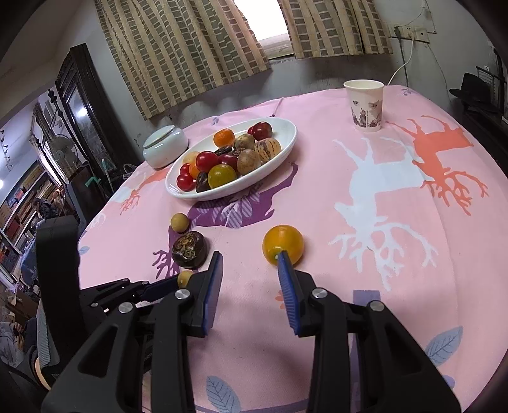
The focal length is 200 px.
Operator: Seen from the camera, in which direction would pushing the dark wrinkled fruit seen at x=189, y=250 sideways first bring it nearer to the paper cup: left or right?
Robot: Right.
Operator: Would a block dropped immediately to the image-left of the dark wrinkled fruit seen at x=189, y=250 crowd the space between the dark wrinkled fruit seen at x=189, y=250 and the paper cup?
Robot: No.
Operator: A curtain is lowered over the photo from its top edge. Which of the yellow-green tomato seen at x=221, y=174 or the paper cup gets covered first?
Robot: The paper cup.
